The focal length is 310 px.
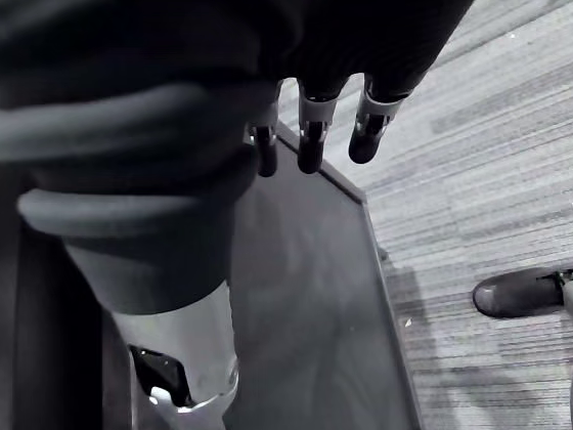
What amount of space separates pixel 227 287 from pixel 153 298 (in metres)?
0.018

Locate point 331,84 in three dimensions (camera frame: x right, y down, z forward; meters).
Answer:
(0.012, -0.037, 0.090)

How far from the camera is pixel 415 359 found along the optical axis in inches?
23.24

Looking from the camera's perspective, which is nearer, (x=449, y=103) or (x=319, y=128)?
(x=319, y=128)

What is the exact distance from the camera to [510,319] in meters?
0.536

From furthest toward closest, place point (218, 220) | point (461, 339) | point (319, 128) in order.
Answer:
point (461, 339)
point (319, 128)
point (218, 220)

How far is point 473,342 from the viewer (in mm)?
547

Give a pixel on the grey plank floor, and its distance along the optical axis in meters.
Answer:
(520, 188), 0.586 meters

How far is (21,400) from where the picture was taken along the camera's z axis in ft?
0.232

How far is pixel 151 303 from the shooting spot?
0.062 meters

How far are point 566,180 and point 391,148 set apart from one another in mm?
307

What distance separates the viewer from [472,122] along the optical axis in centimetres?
66.1

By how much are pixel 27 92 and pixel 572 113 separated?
777 millimetres

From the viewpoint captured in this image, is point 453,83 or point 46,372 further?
point 453,83

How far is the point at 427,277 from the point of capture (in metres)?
0.610

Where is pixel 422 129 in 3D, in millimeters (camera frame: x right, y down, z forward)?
(295, -186, 706)

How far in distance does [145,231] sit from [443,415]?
2.194ft

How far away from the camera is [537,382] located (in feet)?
1.616
